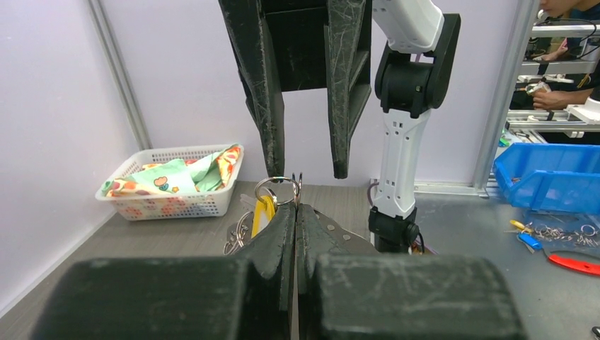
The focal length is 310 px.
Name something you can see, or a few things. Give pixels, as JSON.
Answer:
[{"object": "yellow key", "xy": [263, 212]}]

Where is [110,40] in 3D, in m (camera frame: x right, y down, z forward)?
(-0.523, -0.364, 0.834)

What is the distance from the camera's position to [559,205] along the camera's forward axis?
72.8 centimetres

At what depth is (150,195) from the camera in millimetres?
740

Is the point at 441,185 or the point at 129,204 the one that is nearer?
the point at 129,204

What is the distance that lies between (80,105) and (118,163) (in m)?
0.197

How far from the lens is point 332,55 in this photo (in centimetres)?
13.4

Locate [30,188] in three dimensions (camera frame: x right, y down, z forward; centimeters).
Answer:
(-59.6, 3.7, 66.8)

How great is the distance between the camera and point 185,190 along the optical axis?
76.8 cm

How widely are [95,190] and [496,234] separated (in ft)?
3.356

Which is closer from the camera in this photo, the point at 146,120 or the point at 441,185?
the point at 441,185

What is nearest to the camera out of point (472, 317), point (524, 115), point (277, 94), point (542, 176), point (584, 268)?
point (472, 317)

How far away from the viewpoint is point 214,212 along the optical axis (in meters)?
0.799

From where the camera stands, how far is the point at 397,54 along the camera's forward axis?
0.436 meters

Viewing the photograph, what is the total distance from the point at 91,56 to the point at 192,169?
0.403 metres

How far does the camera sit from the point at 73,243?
759 millimetres

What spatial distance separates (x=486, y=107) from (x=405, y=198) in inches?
16.27

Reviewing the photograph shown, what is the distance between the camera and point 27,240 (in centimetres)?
66.7
